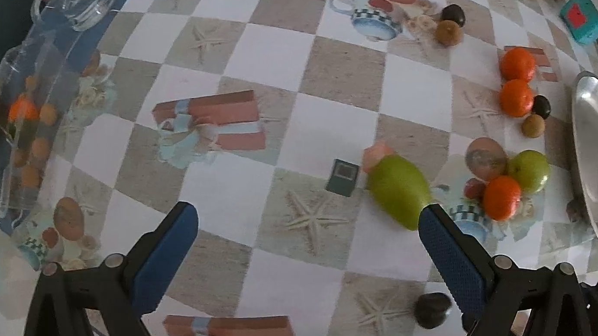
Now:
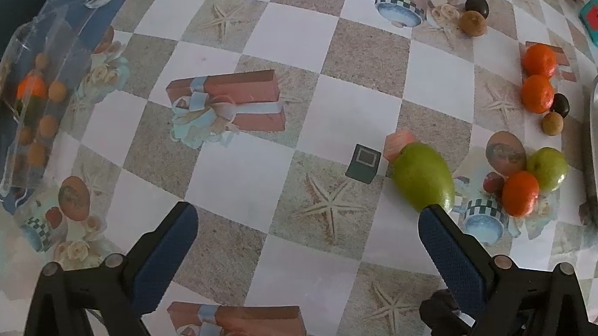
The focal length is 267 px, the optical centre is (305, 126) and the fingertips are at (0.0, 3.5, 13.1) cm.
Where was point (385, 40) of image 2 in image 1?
[360, 56]
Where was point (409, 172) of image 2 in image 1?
[385, 184]
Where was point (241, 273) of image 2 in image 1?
[230, 286]
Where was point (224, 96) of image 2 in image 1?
[207, 117]
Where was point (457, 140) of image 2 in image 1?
[434, 150]
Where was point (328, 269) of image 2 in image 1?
[313, 279]
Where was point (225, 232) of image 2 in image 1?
[213, 248]
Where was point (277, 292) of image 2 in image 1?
[266, 303]
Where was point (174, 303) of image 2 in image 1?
[169, 316]
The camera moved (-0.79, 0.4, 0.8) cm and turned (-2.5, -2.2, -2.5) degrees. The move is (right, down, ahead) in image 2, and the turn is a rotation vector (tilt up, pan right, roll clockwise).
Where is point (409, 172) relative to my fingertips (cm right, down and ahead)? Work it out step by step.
In image 1: (385, 184)
Lens distortion: too large to triangulate
Depth by eye ≈ 15.3 cm
Right of the camera ≈ 6.4 cm
Down from the camera ≈ 2.8 cm
From the fingertips = (right, down, depth) − fingertips = (6.4, 2.8, 15.3) − (0.0, 3.5, 13.1) = (6.4, -0.7, 2.2) cm
Would the fingertips close on that exact spot? no
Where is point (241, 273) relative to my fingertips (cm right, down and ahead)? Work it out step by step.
In image 1: (230, 286)
Lens distortion: too large to triangulate
Depth by eye ≈ 16.0 cm
Right of the camera ≈ -4.5 cm
Down from the camera ≈ 10.2 cm
From the fingertips = (right, down, depth) − fingertips = (-4.5, 10.2, 16.0) − (0.0, 3.5, 13.1) = (-4.5, 6.7, 2.9) cm
Would the fingertips close on that exact spot? no
